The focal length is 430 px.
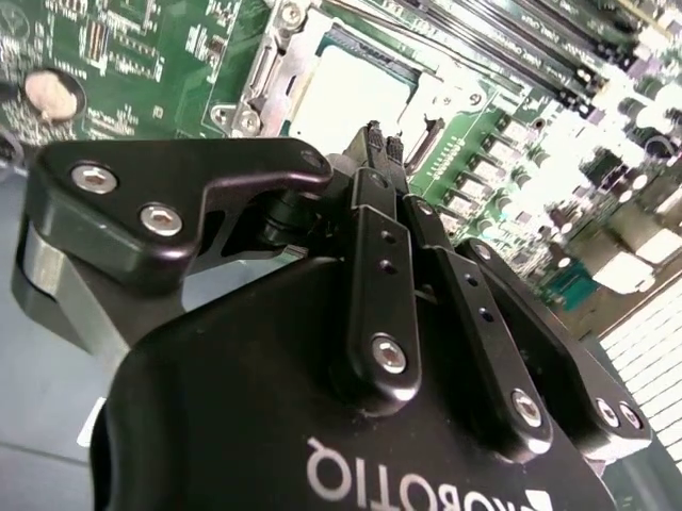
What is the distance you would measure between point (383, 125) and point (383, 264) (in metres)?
0.104

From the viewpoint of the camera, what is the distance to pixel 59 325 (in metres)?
0.085

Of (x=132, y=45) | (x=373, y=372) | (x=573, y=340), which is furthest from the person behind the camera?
(x=132, y=45)

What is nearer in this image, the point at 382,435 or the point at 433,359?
the point at 382,435

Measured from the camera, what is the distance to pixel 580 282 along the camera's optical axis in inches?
8.88

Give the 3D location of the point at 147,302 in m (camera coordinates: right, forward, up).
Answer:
(-0.034, 0.076, -0.009)

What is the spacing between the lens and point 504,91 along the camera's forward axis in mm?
177

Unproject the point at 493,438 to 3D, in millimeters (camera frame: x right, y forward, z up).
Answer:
(27, 73, -32)

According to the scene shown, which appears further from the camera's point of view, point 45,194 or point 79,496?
point 79,496

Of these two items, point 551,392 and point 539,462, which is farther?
point 551,392

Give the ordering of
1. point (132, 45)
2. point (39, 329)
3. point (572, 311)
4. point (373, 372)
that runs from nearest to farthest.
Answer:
1. point (373, 372)
2. point (39, 329)
3. point (132, 45)
4. point (572, 311)

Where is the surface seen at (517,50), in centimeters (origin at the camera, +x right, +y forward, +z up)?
(7.1, 16.5, 8.0)

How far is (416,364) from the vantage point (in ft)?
0.238

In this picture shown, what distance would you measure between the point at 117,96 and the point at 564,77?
0.612 feet

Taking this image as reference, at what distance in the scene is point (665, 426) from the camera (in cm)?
17.1

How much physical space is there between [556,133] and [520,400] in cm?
15.2

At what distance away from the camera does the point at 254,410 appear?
6.0 cm

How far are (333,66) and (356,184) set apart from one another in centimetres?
6.8

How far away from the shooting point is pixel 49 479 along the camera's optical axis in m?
0.116

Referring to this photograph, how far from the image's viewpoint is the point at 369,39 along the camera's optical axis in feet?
0.536

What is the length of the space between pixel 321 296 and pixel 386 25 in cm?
12.4

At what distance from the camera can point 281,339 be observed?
73 millimetres

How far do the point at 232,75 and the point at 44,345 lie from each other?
0.124 meters
